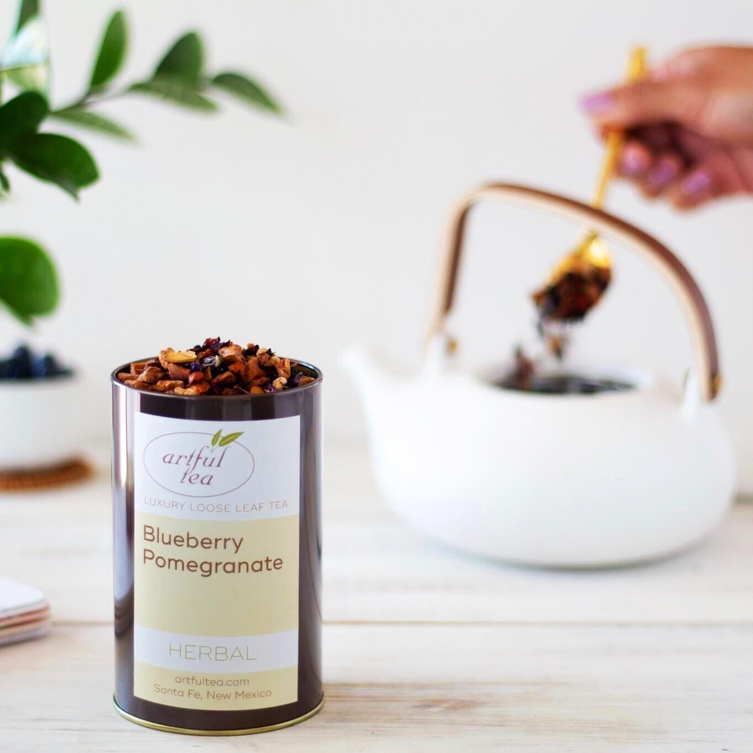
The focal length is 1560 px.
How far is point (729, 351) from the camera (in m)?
1.04
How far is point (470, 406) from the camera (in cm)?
72.3
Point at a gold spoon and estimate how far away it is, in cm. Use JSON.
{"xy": [590, 248], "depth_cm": 78.0}
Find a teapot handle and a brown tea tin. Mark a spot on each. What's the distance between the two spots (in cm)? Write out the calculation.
Teapot handle: at (603, 228), depth ≈ 69.5 cm
Brown tea tin: at (217, 560), depth ≈ 52.7 cm
Gap in the image plane ≈ 20.1 cm
Depth gap = 69.5 - 52.7 = 16.8 cm
Total distance = √(gap in the image plane² + depth gap²) = √(20.1² + 16.8²) = 26.2 cm
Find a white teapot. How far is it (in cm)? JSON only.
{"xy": [530, 467], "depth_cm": 69.0}
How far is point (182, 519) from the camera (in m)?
0.53
